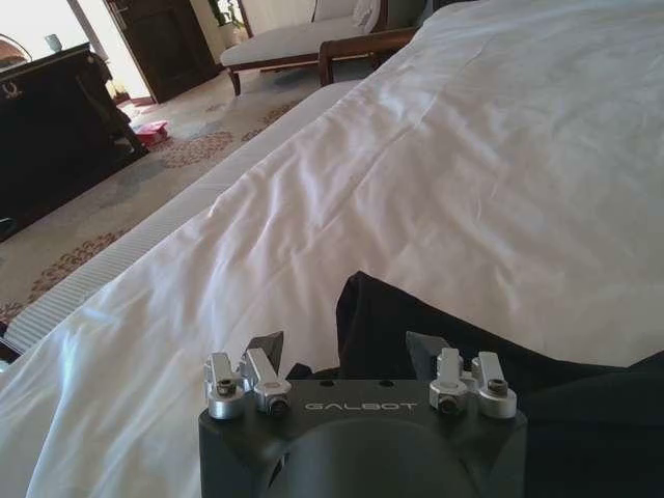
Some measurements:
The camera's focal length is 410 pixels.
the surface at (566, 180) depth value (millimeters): 479
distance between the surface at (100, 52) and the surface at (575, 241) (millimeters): 4798
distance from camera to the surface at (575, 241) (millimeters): 407
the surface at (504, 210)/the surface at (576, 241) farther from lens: surface at (504, 210)
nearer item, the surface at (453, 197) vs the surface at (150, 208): surface at (453, 197)
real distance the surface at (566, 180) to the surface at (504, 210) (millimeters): 89
